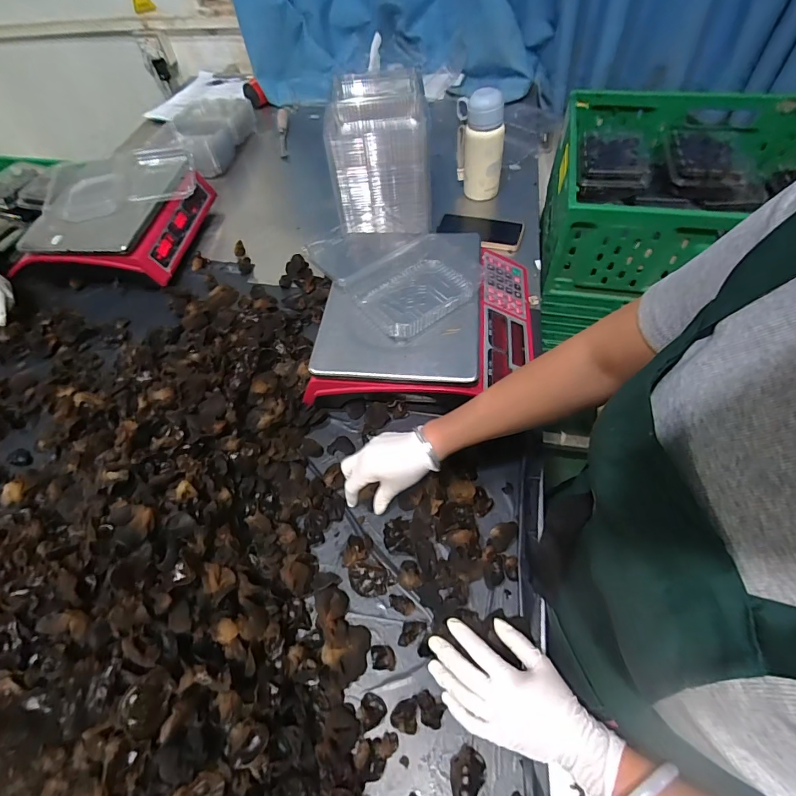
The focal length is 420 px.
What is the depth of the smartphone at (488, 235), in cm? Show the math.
Edges: (437, 227), (522, 239)
Actual size across the view ≈ 16.9 cm
Apparent size = sqrt((522 - 437)^2 + (239 - 227)^2) = 86 px
Depth = focal length * actual size / apparent size = 420 * 16.9 / 86 = 82.5 cm
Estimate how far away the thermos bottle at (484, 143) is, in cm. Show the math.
Edges: (480, 87), (480, 201)
Actual size across the view ≈ 22.4 cm
Apparent size = 201 - 87 = 114 px
Depth = focal length * actual size / apparent size = 420 * 22.4 / 114 = 82.5 cm
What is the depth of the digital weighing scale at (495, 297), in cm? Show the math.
Edges: (306, 405), (506, 255)
Actual size across the view ≈ 37.5 cm
Apparent size = sqrt((506 - 306)^2 + (405 - 255)^2) = 250 px
Depth = focal length * actual size / apparent size = 420 * 37.5 / 250 = 63.0 cm
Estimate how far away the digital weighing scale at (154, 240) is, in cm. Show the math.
Edges: (12, 277), (207, 181)
Actual size across the view ≈ 43.6 cm
Apparent size = sqrt((207 - 12)^2 + (277 - 181)^2) = 217 px
Depth = focal length * actual size / apparent size = 420 * 43.6 / 217 = 84.4 cm
